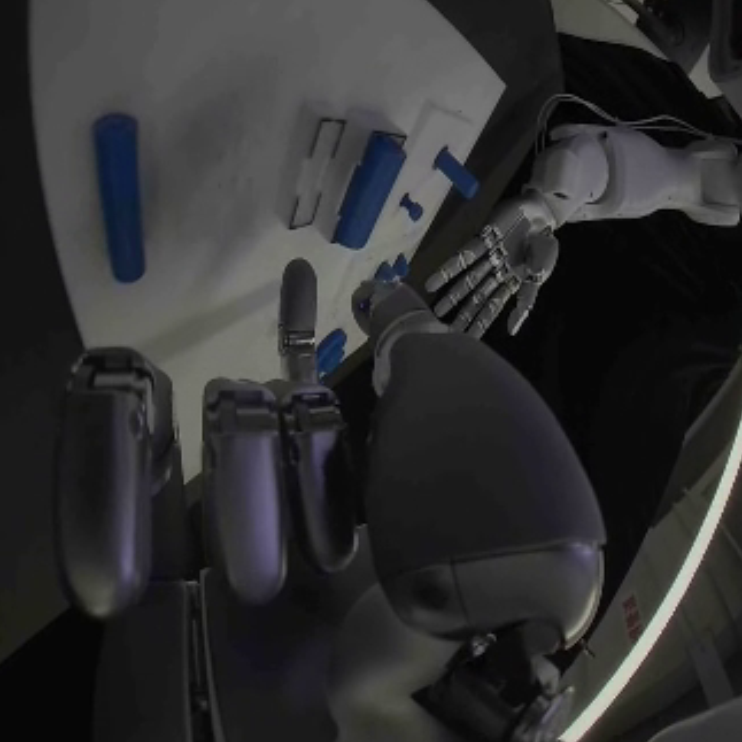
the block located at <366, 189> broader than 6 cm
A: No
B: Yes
A
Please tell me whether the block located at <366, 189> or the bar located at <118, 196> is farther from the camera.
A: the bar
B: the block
B
